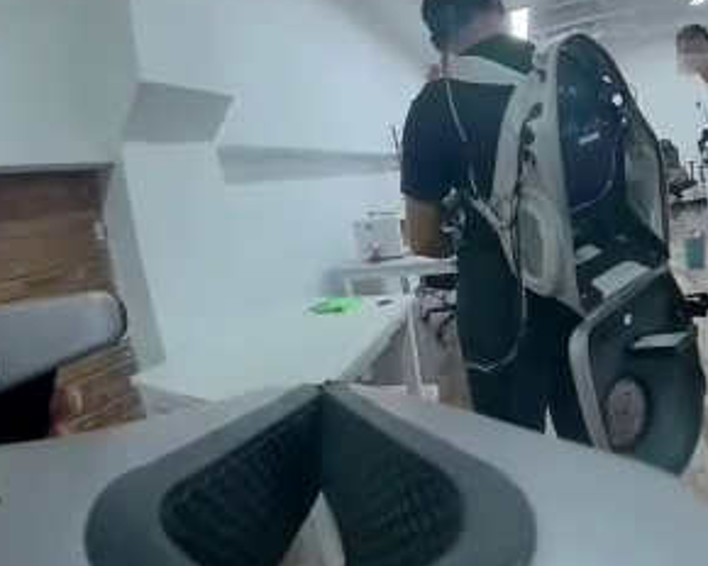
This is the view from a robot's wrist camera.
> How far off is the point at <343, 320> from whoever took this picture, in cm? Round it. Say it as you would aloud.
One hundred twenty-one centimetres
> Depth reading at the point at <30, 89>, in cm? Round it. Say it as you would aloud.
Sixty-nine centimetres
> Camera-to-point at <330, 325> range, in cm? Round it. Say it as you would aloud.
One hundred nineteen centimetres
